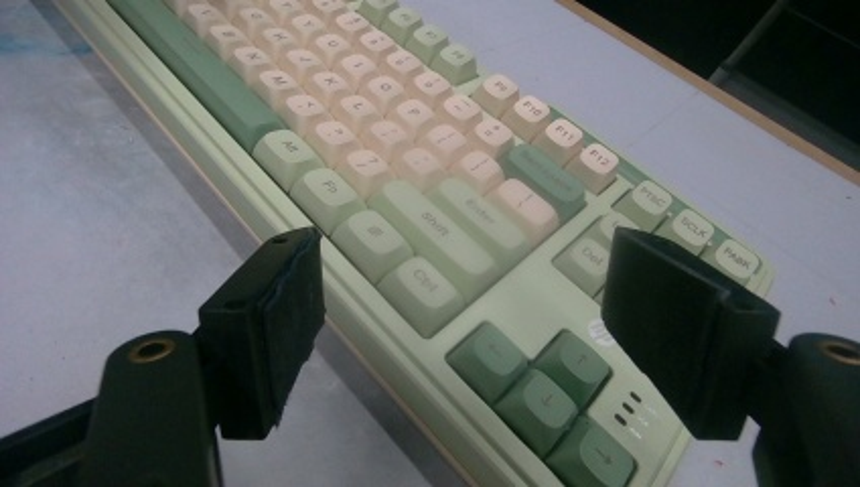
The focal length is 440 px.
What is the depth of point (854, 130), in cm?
123.5
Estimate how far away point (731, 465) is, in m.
0.157
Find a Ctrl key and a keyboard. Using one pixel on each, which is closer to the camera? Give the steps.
Ctrl key: pixel (422, 295), depth ≈ 13.3 cm
Keyboard: pixel (341, 118), depth ≈ 17.8 cm
Comparison: 13.3 < 17.8
Closer to the camera: Ctrl key
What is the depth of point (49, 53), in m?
0.197
